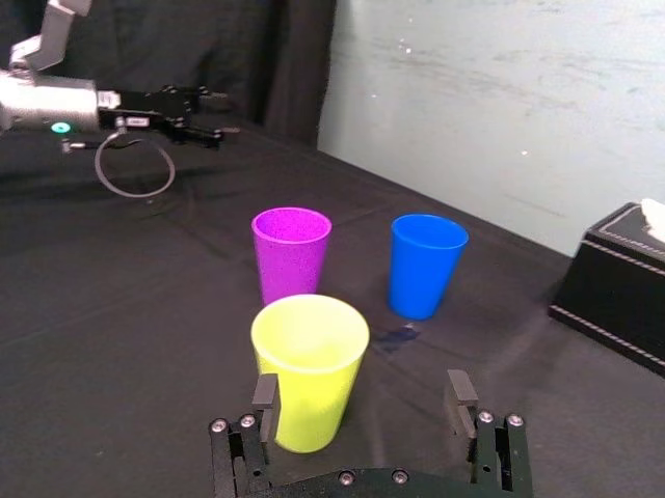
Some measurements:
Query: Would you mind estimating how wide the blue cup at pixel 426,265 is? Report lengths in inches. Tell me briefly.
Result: The blue cup at pixel 426,265 measures 2.2 inches across.
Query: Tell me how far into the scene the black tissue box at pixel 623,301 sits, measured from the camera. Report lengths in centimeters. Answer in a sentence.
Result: Along the camera's viewing axis, the black tissue box at pixel 623,301 is 34.5 centimeters out.
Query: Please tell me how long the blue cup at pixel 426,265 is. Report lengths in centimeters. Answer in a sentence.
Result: The longest visible dimension of the blue cup at pixel 426,265 is 9.6 centimeters.
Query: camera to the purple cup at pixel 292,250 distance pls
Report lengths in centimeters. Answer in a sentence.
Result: The range from the camera to the purple cup at pixel 292,250 is 31.4 centimeters.
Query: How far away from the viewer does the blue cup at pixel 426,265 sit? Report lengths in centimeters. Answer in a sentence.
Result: The blue cup at pixel 426,265 has a depth from the camera of 33.6 centimeters.
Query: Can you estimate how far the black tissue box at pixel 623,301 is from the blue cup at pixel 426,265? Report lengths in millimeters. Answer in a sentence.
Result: distance from the blue cup at pixel 426,265 to the black tissue box at pixel 623,301 is roughly 174 millimeters
